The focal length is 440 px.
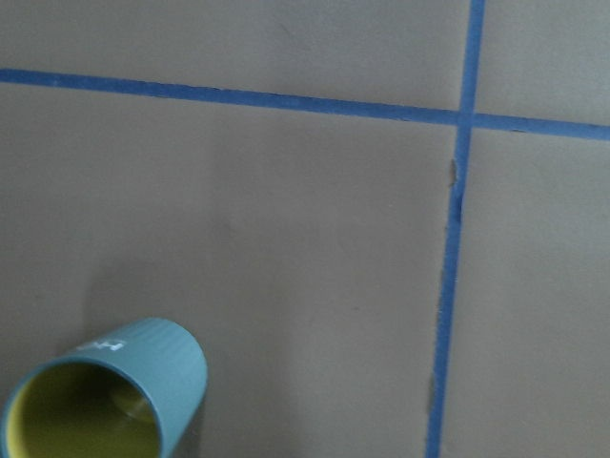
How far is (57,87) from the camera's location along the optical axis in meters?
0.310

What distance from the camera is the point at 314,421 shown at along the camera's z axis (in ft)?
1.028

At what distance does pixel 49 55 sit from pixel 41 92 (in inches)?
1.02

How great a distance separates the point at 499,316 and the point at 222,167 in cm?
22.1

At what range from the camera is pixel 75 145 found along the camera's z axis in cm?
31.1

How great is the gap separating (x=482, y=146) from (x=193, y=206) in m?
0.206

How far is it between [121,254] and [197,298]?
0.204ft

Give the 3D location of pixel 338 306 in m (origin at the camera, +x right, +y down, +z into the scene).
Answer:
(0.023, 0.056, 0.311)

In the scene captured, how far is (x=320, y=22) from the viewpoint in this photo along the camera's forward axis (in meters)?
0.305

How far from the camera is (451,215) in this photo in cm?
30.7

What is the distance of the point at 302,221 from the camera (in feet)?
1.015

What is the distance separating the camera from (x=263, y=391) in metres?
0.314

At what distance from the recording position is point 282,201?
309 mm

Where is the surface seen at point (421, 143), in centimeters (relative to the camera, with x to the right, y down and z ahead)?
(8.0, -5.8, 30.6)

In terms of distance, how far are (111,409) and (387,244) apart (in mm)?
222

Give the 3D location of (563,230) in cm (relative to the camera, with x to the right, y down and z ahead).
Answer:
(17.9, 0.2, 30.6)

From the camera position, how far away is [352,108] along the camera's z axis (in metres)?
0.306

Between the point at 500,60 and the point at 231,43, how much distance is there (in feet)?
0.614
